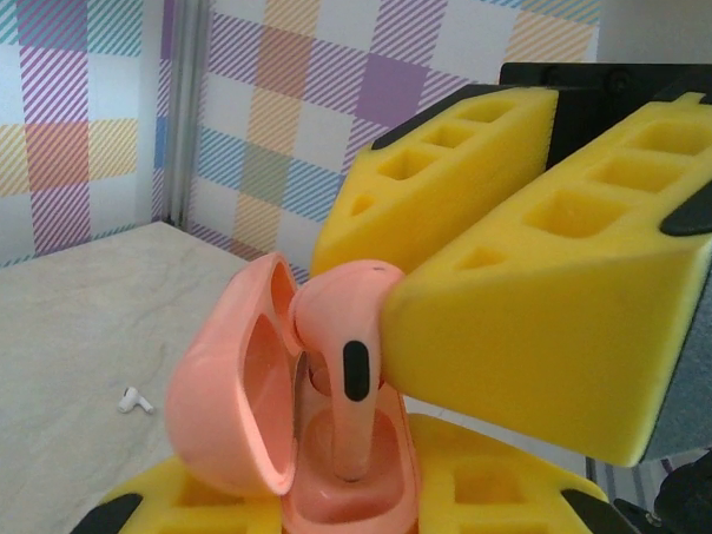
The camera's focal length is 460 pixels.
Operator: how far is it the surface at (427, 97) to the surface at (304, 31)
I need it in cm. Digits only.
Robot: 20.7
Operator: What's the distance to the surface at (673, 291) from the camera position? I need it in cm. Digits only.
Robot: 5.0
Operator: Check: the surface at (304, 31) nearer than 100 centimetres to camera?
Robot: Yes
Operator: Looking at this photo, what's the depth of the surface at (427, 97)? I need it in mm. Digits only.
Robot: 629
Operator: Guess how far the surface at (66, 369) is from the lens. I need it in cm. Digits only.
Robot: 44.2
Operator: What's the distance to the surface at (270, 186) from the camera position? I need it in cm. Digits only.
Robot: 76.8
